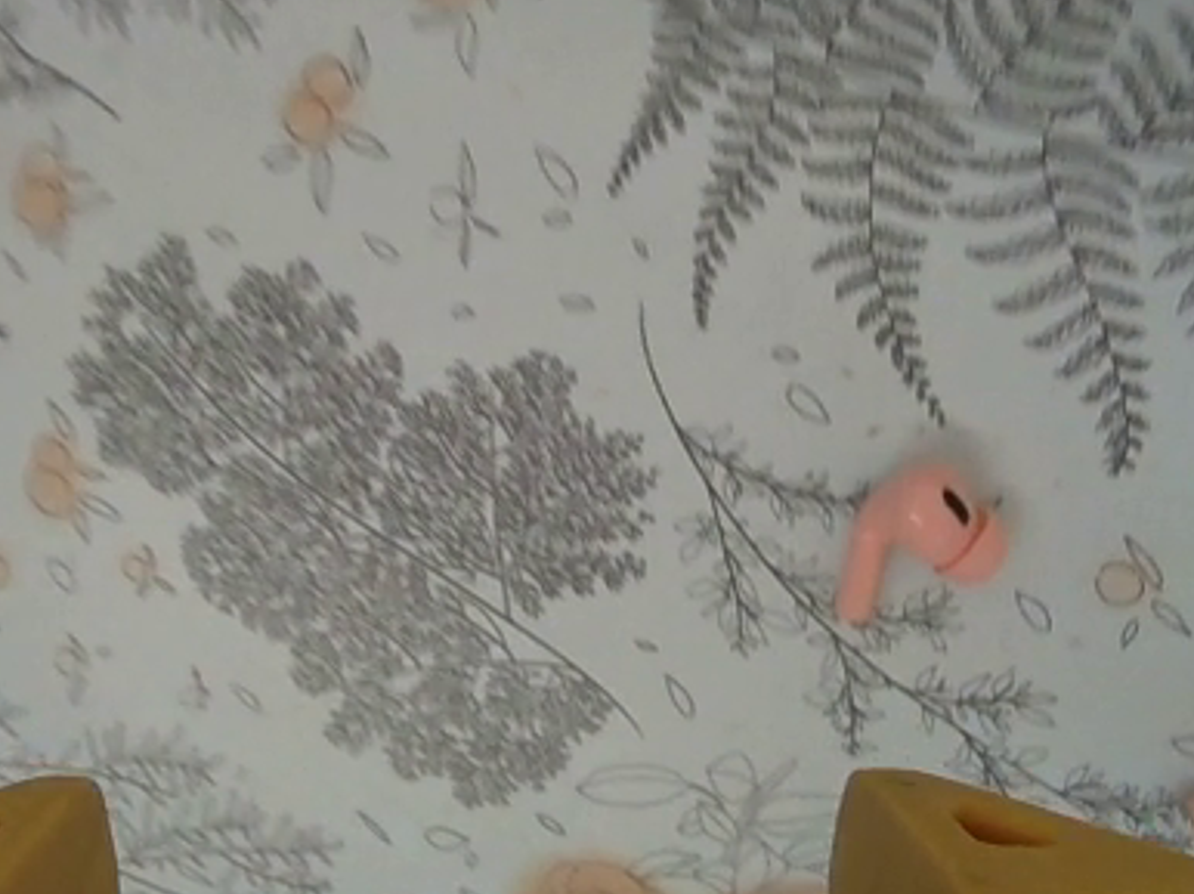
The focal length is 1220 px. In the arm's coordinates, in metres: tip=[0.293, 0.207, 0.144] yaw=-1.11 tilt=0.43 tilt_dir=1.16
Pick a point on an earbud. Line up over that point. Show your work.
Earbud: pixel (920, 511)
Spot straight below the gripper: (682, 488)
Offset right in the image: about 0.040 m
Offset up in the image: about 0.001 m
Image right, in the arm's axes = (cos(yaw), sin(yaw)) = (cos(-1.11), sin(-1.11)) = (0.445, -0.896)
Image up, in the arm's axes = (-sin(yaw), cos(yaw)) = (0.896, 0.445)
Move = offset right * image right + offset up * image up = 0.040 * (0.445, -0.896) + 0.001 * (0.896, 0.445) = (0.019, -0.035) m
Goal = tip + move = (0.293, 0.207) + (0.019, -0.035) = (0.312, 0.172) m
Length of the move = sqrt(0.019^2 + (-0.035)^2) = 0.040 m
Lined up before the move (within 0.02 m)? 0.040 >= 0.02, so no
